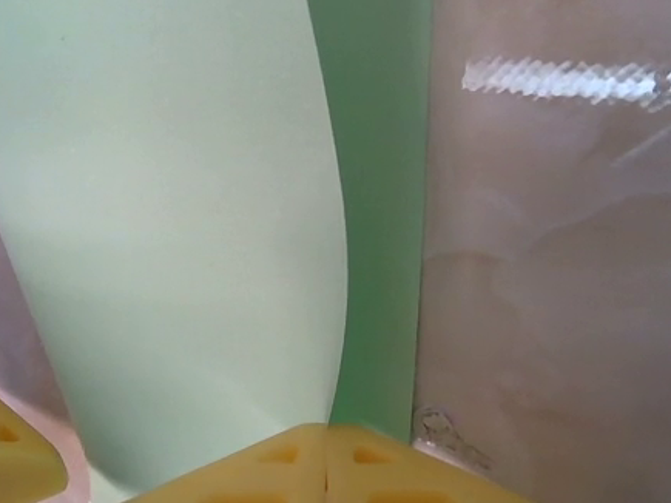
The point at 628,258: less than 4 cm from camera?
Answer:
Nope
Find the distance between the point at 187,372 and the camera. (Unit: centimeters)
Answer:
12.6
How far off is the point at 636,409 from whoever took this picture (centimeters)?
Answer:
7.8
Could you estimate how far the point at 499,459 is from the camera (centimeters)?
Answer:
9.1
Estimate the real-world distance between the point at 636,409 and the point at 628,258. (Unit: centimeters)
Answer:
2.0
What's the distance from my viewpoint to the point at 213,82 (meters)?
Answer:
0.099
